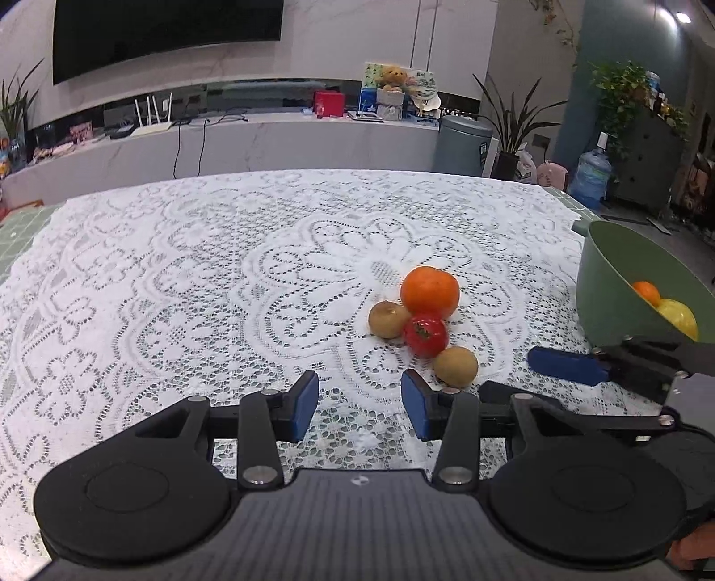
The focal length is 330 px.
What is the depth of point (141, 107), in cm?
119.9
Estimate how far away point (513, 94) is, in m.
1.666
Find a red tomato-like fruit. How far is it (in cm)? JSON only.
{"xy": [426, 334], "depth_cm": 20.6}
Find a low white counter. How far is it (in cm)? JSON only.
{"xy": [268, 139], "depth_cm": 134.5}
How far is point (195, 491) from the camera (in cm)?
5.1
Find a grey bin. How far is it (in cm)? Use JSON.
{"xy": [463, 143], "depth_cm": 136.0}
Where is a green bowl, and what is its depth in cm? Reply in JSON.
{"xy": [601, 286], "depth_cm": 21.1}
